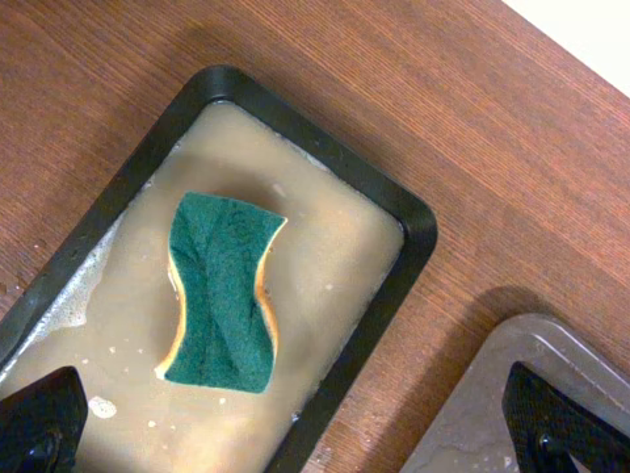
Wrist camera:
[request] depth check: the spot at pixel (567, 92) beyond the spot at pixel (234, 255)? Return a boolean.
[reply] True
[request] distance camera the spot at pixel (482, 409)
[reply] 31.5 centimeters.
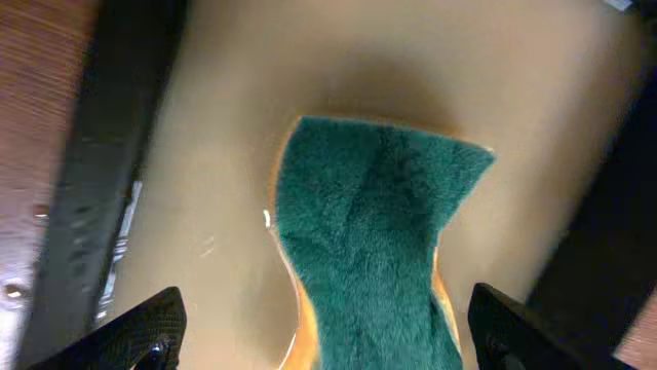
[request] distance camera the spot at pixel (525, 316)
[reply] 7.6 centimeters.
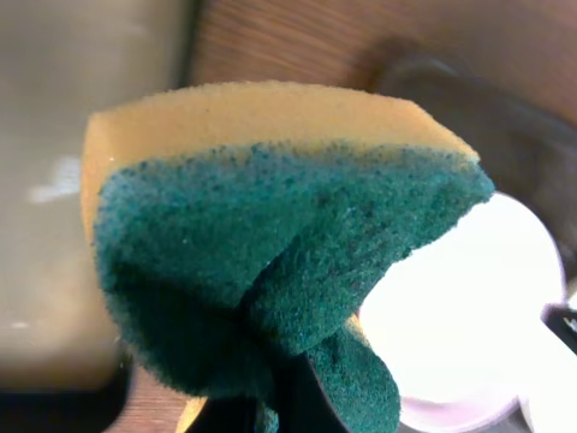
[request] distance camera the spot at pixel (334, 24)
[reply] 26.0 centimeters.
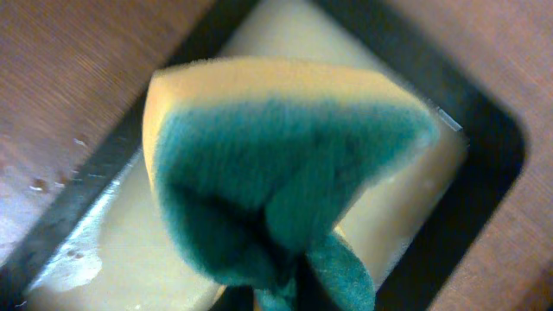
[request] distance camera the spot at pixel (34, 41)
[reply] 16.3 centimeters.
